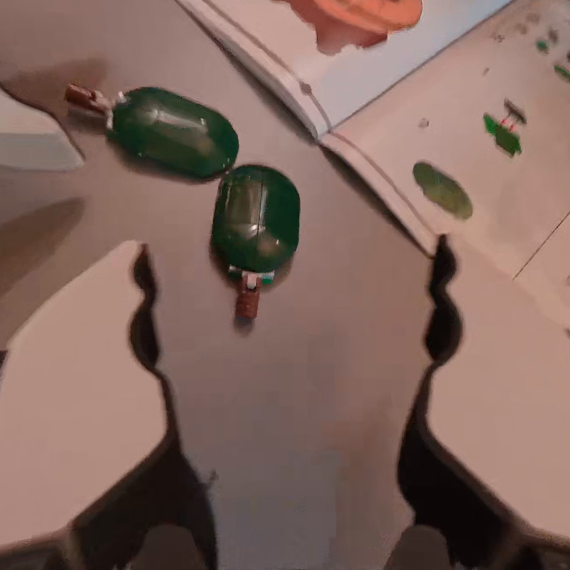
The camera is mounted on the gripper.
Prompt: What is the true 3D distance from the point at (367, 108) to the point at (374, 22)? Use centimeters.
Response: 4.2 centimeters

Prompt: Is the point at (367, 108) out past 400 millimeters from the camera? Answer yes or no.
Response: no

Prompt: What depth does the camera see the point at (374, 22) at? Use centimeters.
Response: 22.0 centimeters

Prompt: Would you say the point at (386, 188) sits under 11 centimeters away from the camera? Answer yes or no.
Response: no

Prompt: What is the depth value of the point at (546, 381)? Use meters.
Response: 0.080 meters

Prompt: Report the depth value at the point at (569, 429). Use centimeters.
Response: 7.2 centimeters

